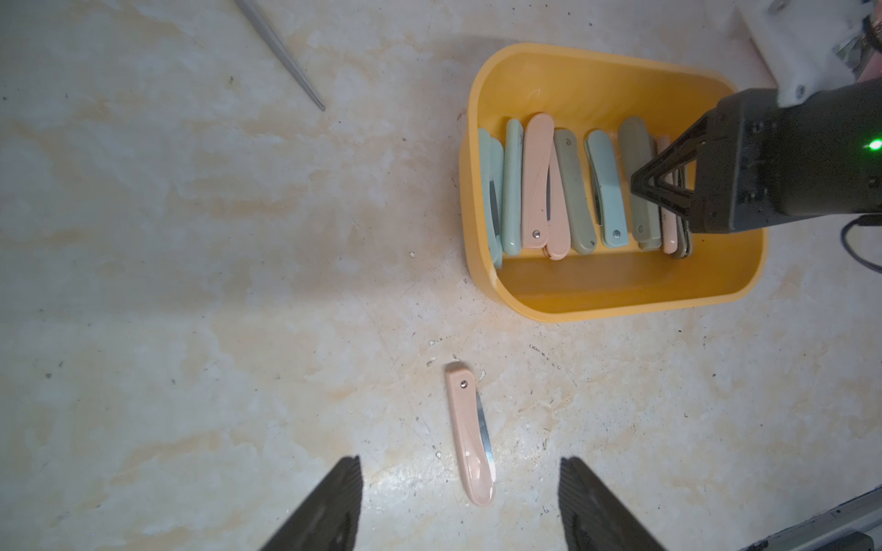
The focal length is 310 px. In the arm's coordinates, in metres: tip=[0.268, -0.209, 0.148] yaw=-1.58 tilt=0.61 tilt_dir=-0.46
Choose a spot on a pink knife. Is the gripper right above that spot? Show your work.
Pink knife: at (469, 438)
Going straight down, the gripper lands at: (391, 371)
Gap right in the image ≈ 0.056 m
Gap up in the image ≈ -0.046 m
Image right, in the arm's axes = (cos(yaw), sin(yaw)) = (cos(-1.58), sin(-1.58)) = (-0.009, -1.000)
Image up, in the arm's axes = (-sin(yaw), cos(yaw)) = (1.000, -0.009)
Move = gap right × image right + gap up × image up = 0.056 × (-0.009, -1.000) + (-0.046) × (1.000, -0.009) = (-0.047, -0.056) m
Goal = tip + move = (0.268, -0.209) + (-0.047, -0.056) = (0.221, -0.265) m
Distance to move = √((-0.047)² + (-0.056)²) = 0.073 m
Lined up (within 0.02 m)? 0.073 ≥ 0.02, so no
